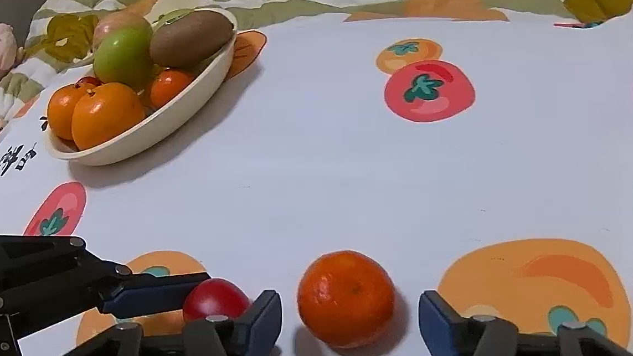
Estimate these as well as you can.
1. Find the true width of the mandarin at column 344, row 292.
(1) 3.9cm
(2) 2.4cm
1
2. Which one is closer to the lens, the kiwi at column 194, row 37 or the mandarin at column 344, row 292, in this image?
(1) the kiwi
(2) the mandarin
2
